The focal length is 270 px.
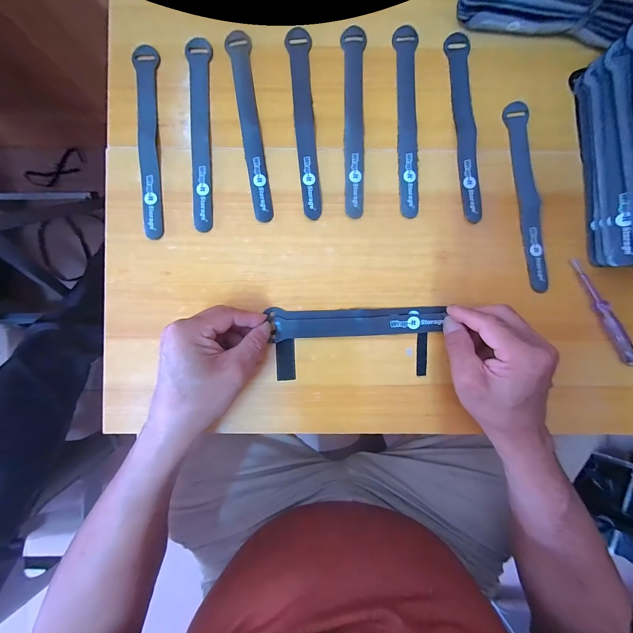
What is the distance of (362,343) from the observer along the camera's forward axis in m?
0.28

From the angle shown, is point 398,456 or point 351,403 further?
point 398,456

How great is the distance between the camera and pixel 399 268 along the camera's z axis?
28.5 centimetres

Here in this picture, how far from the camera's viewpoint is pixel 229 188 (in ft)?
0.93

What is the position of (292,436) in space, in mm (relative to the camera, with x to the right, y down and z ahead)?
(-35, 176, 396)

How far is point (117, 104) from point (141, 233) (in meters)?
0.14

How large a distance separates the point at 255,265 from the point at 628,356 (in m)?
0.40

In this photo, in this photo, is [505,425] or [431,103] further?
[431,103]

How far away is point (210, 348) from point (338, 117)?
0.881ft

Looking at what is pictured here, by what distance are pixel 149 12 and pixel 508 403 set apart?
528 mm

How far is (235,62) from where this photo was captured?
0.28 meters

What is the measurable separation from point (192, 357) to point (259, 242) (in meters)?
0.14

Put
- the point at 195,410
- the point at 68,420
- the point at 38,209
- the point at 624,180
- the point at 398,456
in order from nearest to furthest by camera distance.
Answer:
the point at 195,410 < the point at 624,180 < the point at 398,456 < the point at 68,420 < the point at 38,209

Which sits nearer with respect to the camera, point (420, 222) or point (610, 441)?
point (420, 222)

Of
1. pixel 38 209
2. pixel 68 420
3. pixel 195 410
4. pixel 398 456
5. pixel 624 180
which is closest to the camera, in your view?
pixel 195 410

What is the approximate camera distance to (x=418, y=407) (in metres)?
0.29

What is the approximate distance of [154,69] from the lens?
11.23 inches

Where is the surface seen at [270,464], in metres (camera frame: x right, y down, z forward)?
(-0.064, 0.205, 0.372)

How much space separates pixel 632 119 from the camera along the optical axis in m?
0.23

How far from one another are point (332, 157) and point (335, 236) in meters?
0.08

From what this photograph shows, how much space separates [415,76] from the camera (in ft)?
0.94

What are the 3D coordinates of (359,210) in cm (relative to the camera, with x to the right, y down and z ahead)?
(4.5, -11.1, 28.2)

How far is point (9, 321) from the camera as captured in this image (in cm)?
80.1
